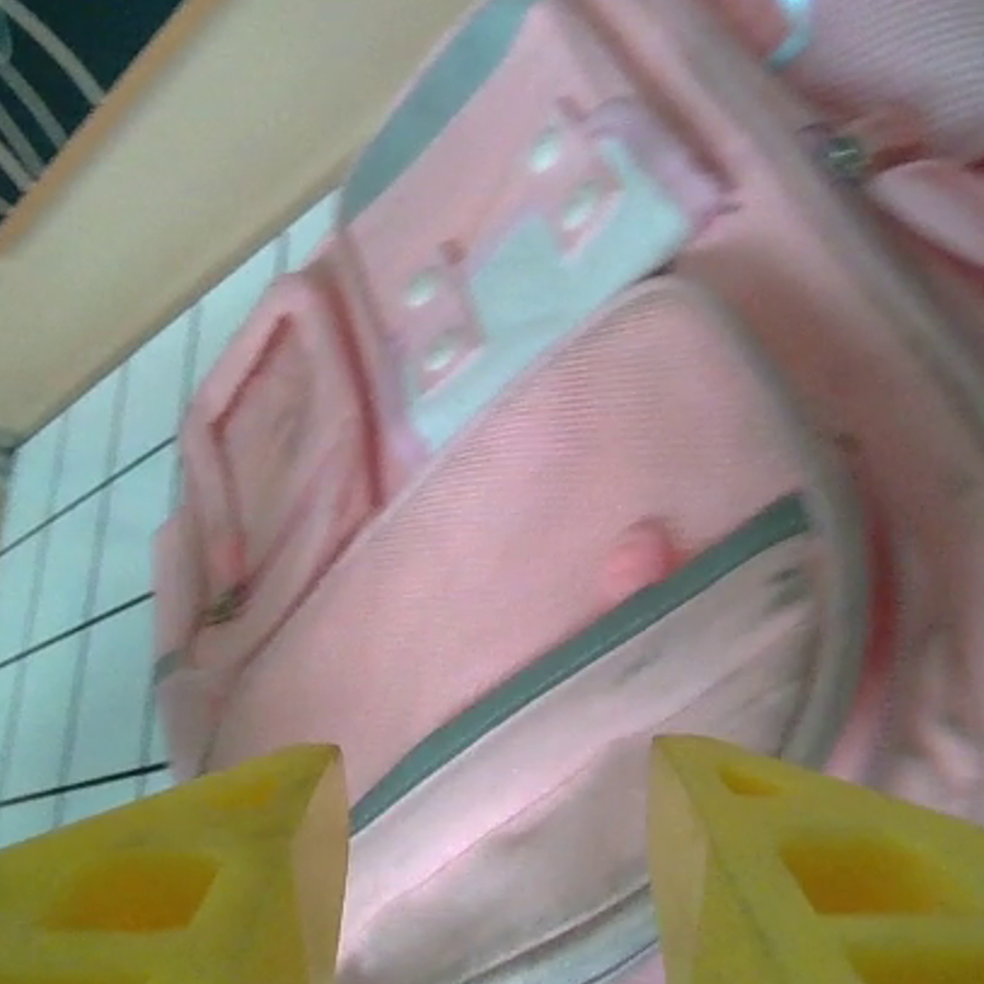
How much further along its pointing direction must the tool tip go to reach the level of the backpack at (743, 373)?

around 12.7 cm

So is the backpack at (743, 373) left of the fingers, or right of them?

right

